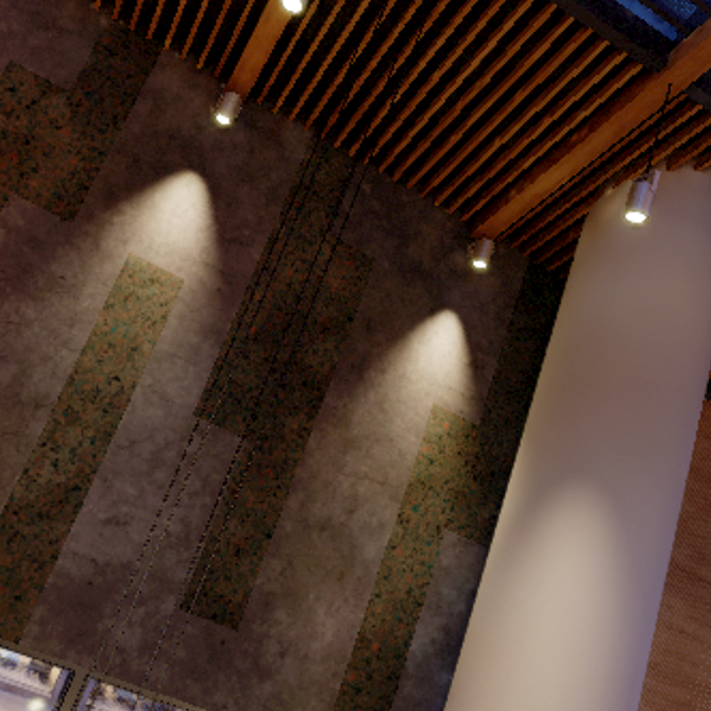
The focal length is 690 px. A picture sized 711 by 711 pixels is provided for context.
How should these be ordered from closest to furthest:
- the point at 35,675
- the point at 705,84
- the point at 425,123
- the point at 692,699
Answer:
the point at 705,84 → the point at 425,123 → the point at 692,699 → the point at 35,675

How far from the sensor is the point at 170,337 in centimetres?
540

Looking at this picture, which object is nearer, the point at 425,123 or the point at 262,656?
the point at 262,656

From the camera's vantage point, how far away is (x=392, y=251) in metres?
6.44

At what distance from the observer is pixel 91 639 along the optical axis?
4.82 m

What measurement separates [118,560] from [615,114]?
508 cm

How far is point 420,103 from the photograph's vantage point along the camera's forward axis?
605 centimetres

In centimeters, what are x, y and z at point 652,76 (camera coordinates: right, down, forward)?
(212, -205, 535)

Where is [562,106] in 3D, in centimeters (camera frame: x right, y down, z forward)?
(158, -197, 568)

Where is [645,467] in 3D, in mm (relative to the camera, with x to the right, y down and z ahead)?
(2011, 800, 5219)

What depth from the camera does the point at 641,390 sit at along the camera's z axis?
212 inches

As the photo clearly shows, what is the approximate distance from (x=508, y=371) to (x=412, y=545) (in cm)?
191

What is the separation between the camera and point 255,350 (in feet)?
18.7

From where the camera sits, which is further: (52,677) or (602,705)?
(52,677)

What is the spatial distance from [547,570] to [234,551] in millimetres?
2312

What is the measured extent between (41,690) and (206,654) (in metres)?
18.1

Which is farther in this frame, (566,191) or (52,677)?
(52,677)

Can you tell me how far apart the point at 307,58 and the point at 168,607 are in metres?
4.52

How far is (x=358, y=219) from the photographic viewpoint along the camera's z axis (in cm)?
633

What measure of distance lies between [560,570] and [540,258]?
3242mm

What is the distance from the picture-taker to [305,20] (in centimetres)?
535

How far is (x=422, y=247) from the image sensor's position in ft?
21.6

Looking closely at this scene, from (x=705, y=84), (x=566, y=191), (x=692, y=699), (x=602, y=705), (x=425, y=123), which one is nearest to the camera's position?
(x=602, y=705)
